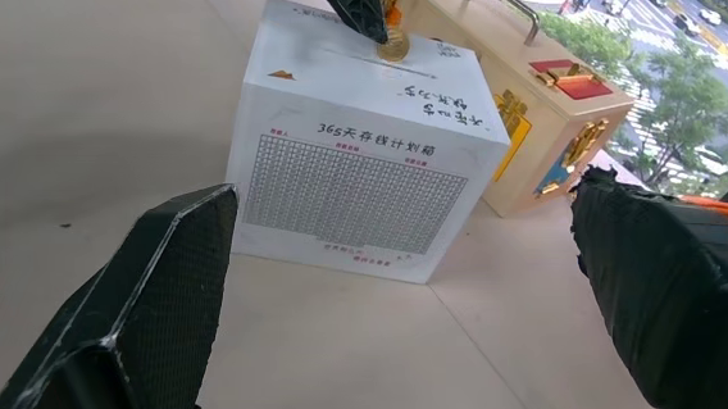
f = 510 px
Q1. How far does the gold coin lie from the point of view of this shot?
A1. 33.4 centimeters

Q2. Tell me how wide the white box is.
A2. 15.6 centimeters

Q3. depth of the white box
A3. 31.2 centimeters

